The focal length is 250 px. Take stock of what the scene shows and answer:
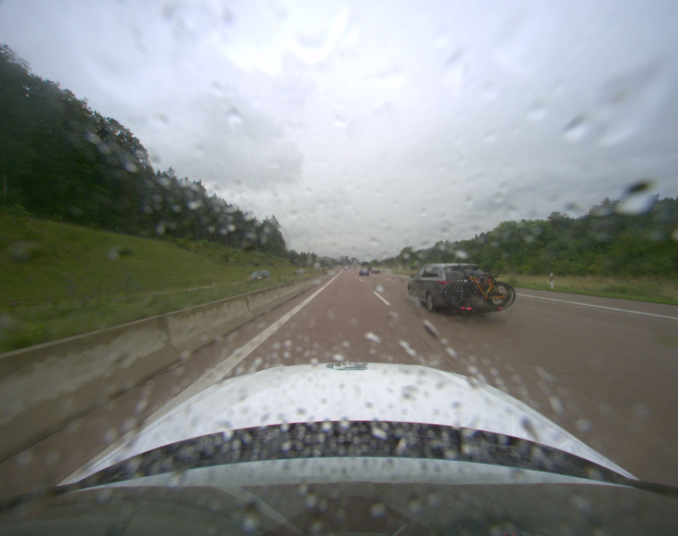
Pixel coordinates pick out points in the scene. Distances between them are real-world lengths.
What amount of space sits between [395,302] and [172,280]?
132ft

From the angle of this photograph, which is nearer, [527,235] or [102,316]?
[102,316]

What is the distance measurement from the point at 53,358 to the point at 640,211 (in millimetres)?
104231

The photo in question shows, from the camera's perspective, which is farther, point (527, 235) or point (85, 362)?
point (527, 235)

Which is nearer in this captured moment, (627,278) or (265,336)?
(265,336)

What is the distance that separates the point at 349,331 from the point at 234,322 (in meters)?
3.04

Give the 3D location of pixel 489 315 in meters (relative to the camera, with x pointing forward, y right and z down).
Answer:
(5.56, 3.18, 1.06)

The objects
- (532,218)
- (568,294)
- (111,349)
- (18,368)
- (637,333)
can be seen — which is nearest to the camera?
(18,368)

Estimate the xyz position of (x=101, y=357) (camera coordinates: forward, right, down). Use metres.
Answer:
(3.13, -3.00, 1.11)

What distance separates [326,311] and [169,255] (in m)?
56.9

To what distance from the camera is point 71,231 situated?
40640mm

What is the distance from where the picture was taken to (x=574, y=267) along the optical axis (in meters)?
28.9

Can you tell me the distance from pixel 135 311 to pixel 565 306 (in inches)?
492

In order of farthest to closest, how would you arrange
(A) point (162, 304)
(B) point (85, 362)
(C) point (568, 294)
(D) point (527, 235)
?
(D) point (527, 235), (C) point (568, 294), (A) point (162, 304), (B) point (85, 362)

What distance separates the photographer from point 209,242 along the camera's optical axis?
77929 millimetres

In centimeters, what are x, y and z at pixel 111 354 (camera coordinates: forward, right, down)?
(327, -299, 111)

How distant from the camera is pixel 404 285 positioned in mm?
21618

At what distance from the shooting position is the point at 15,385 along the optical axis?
2.33 m

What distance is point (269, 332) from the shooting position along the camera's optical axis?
20.3 ft

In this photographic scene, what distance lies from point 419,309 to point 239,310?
6033mm

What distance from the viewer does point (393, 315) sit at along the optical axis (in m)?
8.05

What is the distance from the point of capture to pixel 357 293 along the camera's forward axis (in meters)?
15.3

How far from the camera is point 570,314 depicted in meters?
7.77
